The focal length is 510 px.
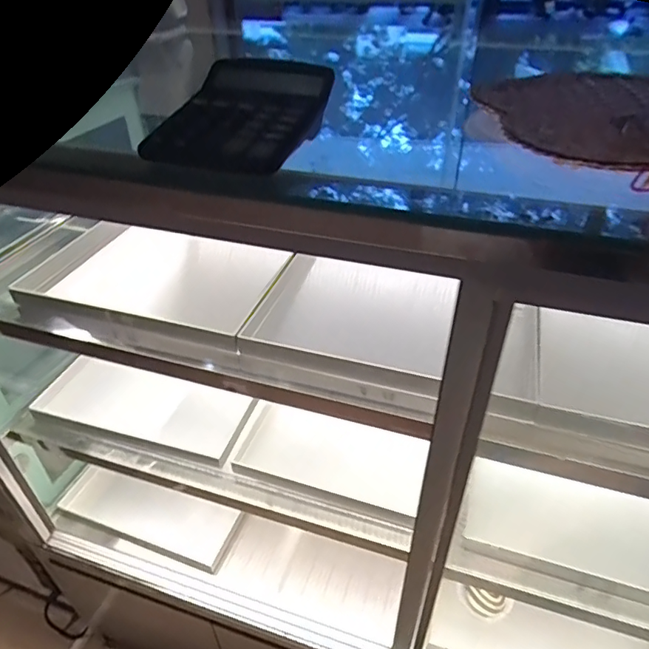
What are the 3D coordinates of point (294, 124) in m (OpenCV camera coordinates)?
(-0.023, -0.152, 0.385)

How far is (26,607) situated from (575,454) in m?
1.539

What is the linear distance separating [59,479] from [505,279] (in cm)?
107.9

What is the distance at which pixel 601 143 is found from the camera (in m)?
0.391

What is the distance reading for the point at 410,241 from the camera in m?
0.331

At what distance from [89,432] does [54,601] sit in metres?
0.845

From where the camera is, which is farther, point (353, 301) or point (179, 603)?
point (179, 603)

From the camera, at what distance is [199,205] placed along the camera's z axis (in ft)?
1.235

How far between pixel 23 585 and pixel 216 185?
147.7 cm

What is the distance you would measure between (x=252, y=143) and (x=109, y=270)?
3.700ft

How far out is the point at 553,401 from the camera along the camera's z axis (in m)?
0.729

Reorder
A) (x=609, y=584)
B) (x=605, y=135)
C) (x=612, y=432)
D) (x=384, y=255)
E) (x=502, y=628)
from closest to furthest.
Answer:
(x=384, y=255) → (x=605, y=135) → (x=612, y=432) → (x=609, y=584) → (x=502, y=628)

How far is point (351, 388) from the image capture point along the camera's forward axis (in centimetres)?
57.2

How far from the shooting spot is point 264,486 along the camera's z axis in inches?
30.79

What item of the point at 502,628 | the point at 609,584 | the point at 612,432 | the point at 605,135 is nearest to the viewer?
the point at 605,135

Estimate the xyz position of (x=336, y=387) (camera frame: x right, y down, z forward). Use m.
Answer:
(0.014, 0.072, 0.576)

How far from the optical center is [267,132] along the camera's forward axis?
378 millimetres

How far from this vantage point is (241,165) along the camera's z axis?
1.208 feet

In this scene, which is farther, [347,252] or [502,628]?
[502,628]

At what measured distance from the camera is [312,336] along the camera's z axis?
2.494 feet

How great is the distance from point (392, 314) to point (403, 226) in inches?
11.63

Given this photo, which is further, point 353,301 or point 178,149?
point 353,301

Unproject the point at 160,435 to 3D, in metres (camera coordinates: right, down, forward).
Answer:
(-0.344, 0.233, 1.060)
